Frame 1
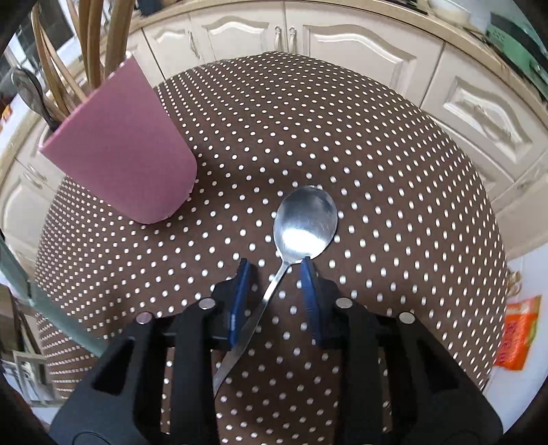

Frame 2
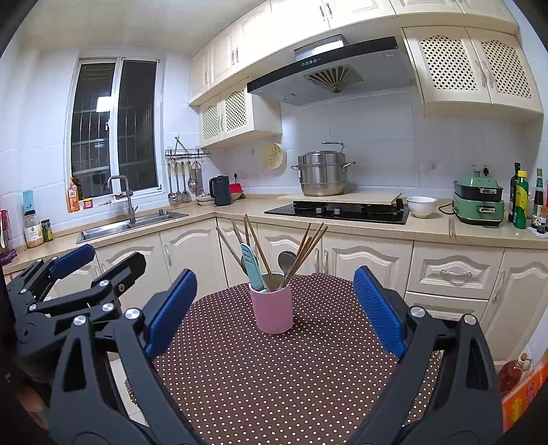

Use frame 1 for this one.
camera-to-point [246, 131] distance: 18cm
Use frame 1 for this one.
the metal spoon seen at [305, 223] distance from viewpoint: 14cm
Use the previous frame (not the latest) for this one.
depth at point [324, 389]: 10cm
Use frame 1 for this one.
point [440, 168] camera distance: 15cm
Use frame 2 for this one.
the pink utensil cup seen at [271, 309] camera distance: 37cm
